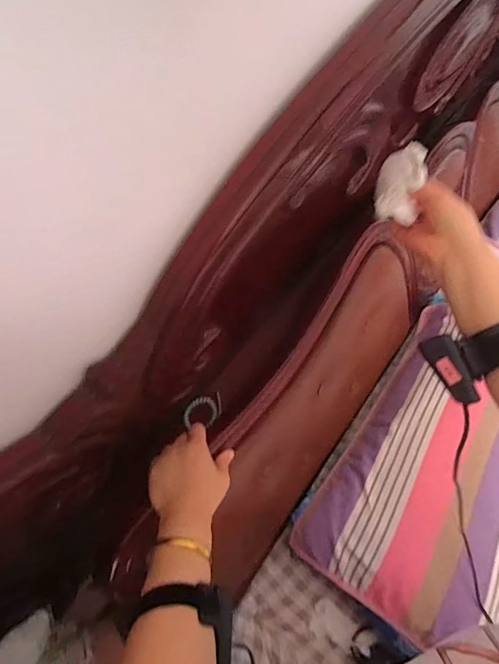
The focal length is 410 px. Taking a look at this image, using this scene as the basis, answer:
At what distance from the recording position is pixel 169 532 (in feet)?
1.509

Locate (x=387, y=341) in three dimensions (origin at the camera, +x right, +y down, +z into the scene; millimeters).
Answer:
(294, 18, 864)

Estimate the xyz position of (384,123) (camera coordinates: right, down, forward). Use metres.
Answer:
(0.206, -0.319, 0.593)

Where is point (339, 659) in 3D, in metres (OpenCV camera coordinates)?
(0.149, 0.532, 0.709)

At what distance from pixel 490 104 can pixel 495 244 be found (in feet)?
1.116

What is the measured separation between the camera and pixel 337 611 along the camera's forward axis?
73.5 centimetres

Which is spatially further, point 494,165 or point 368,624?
point 494,165

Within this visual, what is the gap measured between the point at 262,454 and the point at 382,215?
39.1 centimetres

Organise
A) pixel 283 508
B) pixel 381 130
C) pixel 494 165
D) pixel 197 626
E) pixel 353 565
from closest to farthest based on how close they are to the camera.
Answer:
1. pixel 197 626
2. pixel 381 130
3. pixel 353 565
4. pixel 283 508
5. pixel 494 165

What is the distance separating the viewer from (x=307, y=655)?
0.709 meters

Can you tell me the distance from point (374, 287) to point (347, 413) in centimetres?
26.5

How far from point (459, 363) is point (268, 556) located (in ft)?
1.848

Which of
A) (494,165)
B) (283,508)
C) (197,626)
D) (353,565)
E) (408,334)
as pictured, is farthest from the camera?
(494,165)

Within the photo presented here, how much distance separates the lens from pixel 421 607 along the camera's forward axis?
65.7 centimetres

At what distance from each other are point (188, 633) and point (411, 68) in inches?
30.13

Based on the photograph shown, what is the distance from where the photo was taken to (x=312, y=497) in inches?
30.55

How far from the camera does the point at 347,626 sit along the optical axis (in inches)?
28.65

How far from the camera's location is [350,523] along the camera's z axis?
27.69 inches

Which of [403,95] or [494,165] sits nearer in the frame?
[403,95]

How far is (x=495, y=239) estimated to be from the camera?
1.018 meters

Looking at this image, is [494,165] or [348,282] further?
[494,165]

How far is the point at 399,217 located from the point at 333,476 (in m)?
0.518

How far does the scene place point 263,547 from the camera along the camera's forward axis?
755 millimetres
